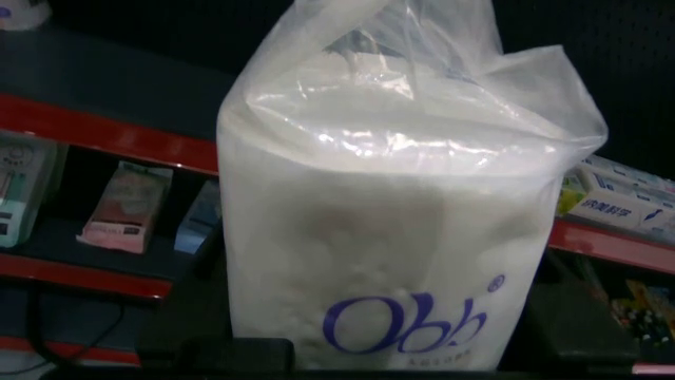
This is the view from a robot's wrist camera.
What's the range from the camera to point (206, 35)? Report lengths in inches. Roughly is fine.

20 inches

10 inches: is point (173, 43) farther than that from the camera?

Yes

What distance is point (575, 195) from the camera at? Report lengths in inches. Roughly is fine.

16 inches

Give me the range from the camera to point (655, 90). Report lengths in inches. Roughly is fine.

25 inches

Distance of point (141, 272) from the lens? Report lengths in inches. Roughly is fine.

27 inches

Let me check the distance from point (593, 283) to point (44, 158). Report lengths in inches. Roughly is fine.

52 inches

